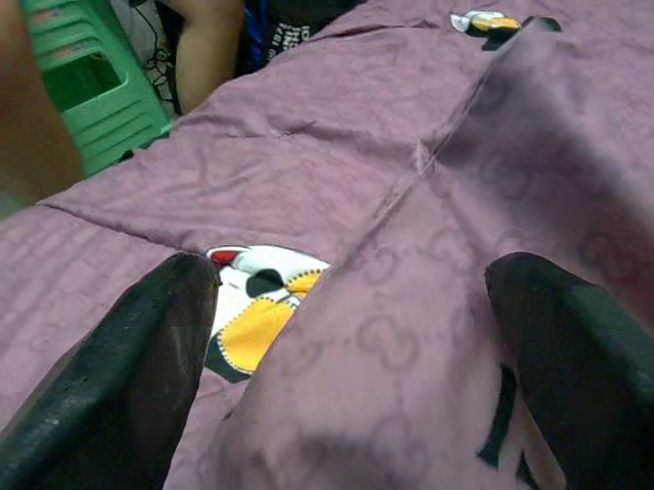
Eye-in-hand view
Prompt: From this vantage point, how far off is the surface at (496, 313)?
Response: 0.09 meters

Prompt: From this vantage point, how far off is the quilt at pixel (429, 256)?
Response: 0.11 meters

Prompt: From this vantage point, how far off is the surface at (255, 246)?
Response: 0.23 meters

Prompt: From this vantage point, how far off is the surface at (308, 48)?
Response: 0.50 meters

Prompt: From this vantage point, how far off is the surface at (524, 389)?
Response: 0.08 meters

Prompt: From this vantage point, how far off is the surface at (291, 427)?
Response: 0.08 meters

